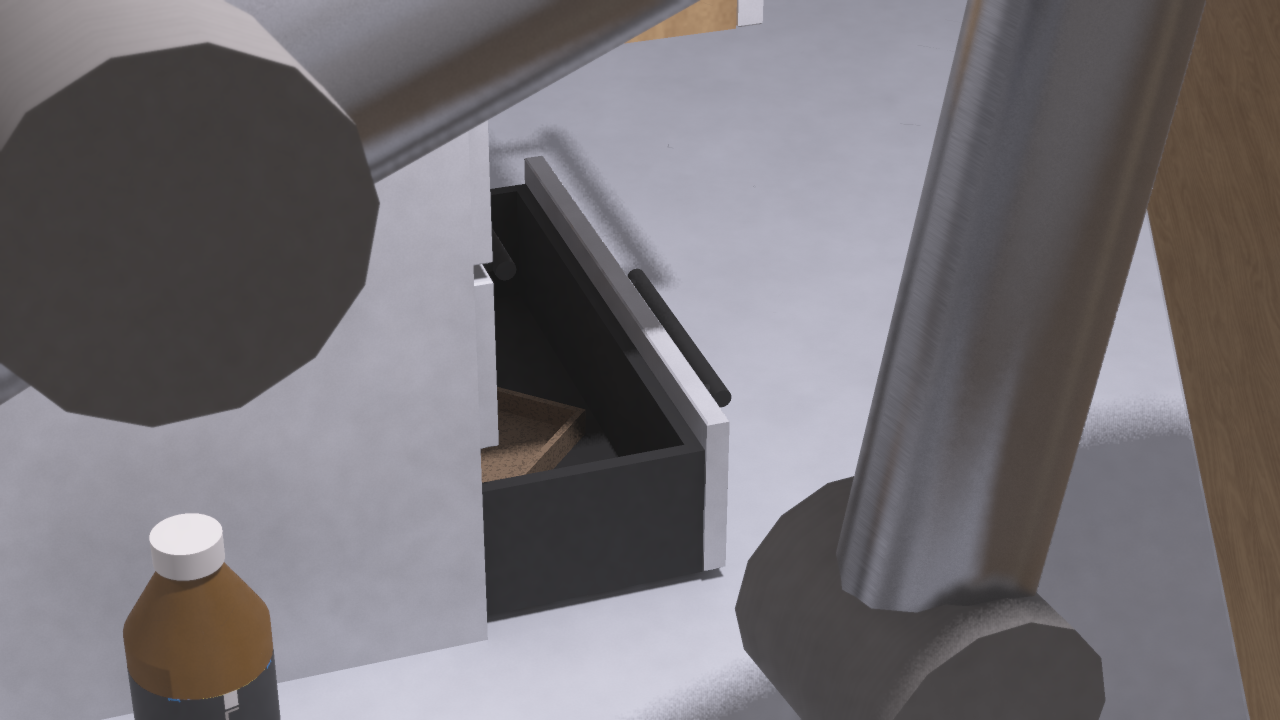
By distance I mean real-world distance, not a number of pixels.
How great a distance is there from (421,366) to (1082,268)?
0.344m

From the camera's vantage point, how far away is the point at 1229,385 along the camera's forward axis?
2.905 meters

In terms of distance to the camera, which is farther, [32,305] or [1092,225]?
[1092,225]

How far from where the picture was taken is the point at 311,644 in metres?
1.112

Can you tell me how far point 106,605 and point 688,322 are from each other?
0.472 m

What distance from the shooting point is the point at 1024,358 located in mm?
847

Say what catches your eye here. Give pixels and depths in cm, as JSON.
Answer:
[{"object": "bottle", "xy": [198, 633], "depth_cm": 95.4}]

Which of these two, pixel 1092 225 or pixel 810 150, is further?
pixel 810 150

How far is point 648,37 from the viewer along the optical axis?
1.022 meters

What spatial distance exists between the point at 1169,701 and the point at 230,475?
46.1cm

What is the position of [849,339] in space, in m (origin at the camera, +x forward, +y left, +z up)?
(1.402, -0.128, 0.013)

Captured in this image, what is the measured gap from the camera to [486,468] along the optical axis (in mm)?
1257

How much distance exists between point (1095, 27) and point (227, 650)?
43.8 centimetres

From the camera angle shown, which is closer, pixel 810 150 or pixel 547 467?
pixel 547 467

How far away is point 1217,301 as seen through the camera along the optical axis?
10.138ft

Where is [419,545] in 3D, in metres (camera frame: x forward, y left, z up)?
(1.104, 0.106, -0.089)

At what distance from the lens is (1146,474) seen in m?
1.276

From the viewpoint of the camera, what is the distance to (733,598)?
1.177 m
